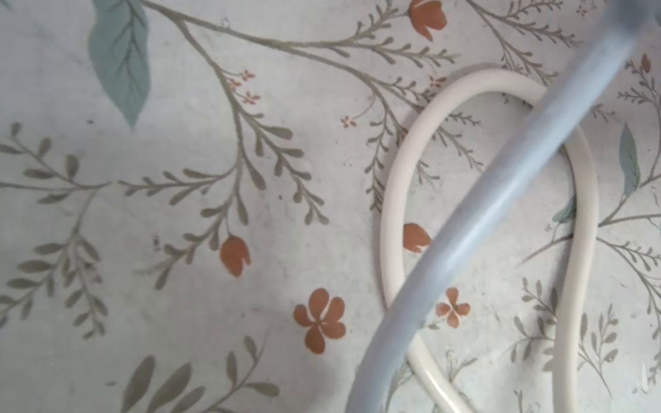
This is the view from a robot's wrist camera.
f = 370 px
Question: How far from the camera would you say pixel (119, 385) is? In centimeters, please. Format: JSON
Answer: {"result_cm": 9.6}

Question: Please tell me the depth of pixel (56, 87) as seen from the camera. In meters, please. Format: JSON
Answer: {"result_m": 0.104}

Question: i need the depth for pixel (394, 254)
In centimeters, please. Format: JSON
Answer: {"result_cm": 11.2}

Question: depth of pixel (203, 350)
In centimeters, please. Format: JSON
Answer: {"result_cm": 10.1}

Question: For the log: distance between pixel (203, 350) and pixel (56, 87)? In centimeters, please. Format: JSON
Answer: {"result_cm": 7.4}

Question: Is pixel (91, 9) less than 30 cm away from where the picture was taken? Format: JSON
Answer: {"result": true}

